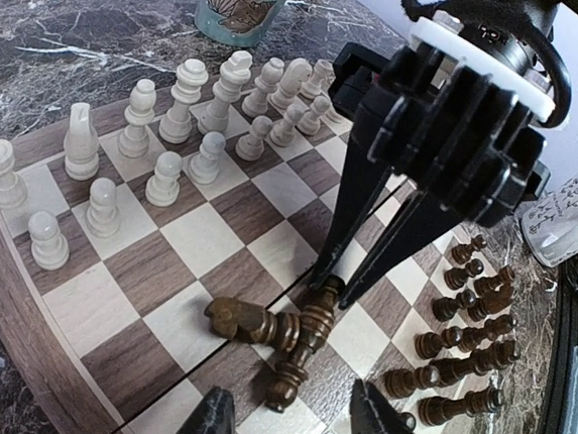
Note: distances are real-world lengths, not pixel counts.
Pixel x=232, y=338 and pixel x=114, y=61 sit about 8.8in from each other.
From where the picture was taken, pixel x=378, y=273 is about 5.6in away.
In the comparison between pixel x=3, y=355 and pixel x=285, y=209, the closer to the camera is pixel x=3, y=355.
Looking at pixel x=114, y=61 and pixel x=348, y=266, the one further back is pixel x=114, y=61.
